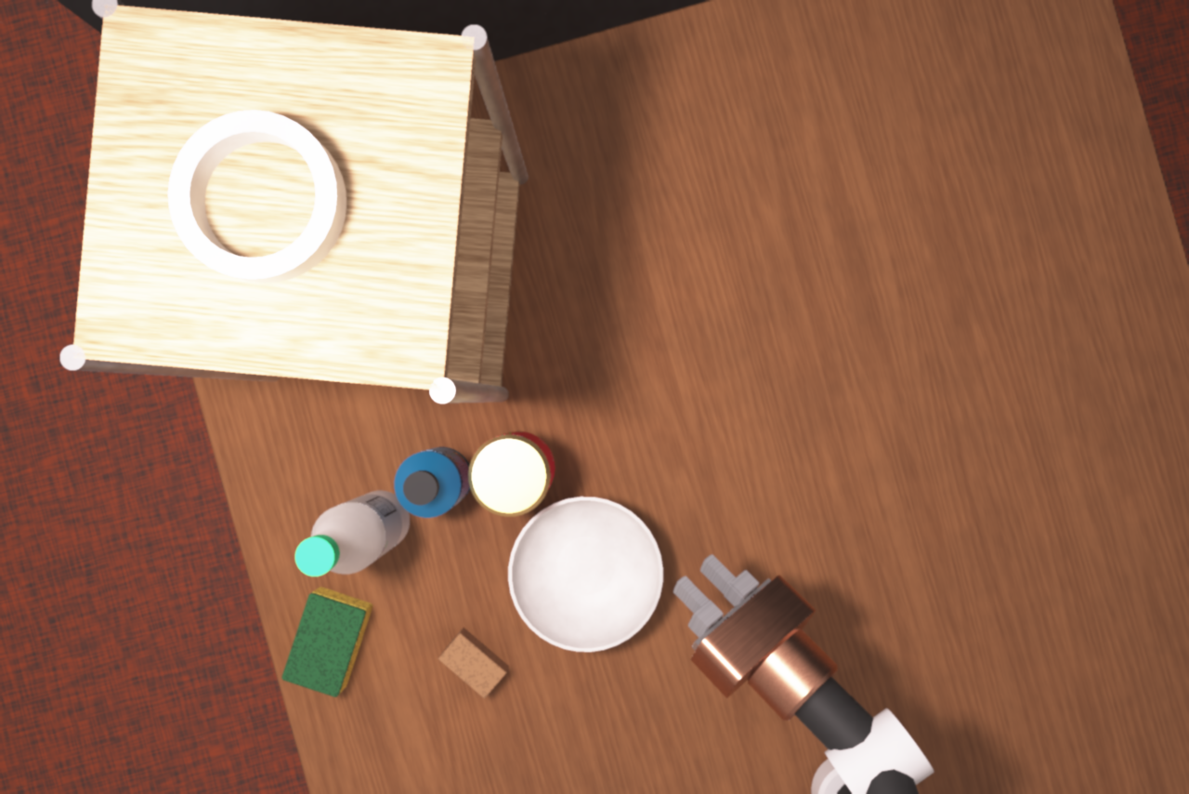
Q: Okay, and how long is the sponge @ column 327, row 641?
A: 0.10 metres
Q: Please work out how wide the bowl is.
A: 0.15 metres
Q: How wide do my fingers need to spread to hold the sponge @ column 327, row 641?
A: 0.06 metres
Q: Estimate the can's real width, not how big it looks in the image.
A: 0.07 metres
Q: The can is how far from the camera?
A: 0.88 metres
